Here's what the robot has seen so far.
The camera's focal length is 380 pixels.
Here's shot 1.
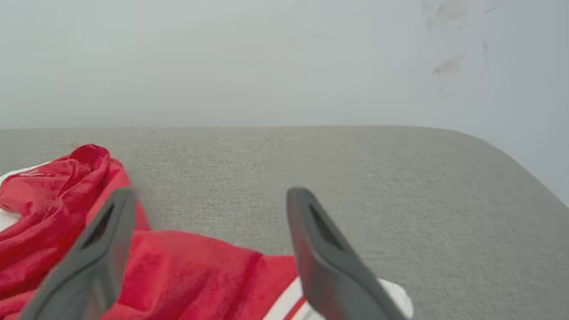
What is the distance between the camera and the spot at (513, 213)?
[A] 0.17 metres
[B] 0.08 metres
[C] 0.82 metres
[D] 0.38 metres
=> D
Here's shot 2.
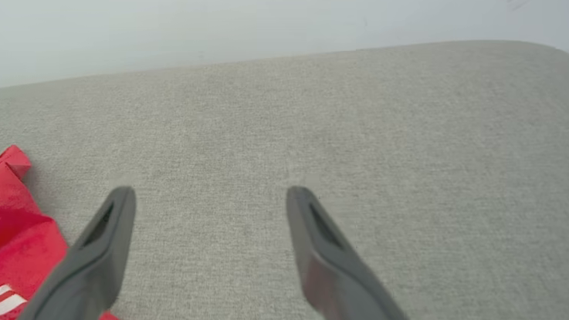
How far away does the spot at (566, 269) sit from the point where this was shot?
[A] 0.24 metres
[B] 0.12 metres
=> A
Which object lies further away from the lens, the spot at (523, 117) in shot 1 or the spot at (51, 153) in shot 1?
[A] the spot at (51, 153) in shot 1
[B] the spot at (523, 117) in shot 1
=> B
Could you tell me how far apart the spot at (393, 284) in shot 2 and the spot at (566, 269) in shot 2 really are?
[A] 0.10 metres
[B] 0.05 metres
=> A
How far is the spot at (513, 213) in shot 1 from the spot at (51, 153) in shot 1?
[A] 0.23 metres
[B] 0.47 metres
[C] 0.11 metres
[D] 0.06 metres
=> B
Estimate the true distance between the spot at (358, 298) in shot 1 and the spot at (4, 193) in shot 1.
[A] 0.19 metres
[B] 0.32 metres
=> B
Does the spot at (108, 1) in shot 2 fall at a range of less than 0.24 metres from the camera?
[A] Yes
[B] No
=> B
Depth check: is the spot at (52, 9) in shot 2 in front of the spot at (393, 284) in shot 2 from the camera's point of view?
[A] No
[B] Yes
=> A
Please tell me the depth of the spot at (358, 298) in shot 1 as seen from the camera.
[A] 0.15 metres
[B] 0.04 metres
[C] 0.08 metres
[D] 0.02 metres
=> C
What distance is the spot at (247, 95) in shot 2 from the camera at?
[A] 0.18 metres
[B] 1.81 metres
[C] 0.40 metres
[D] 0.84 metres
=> C
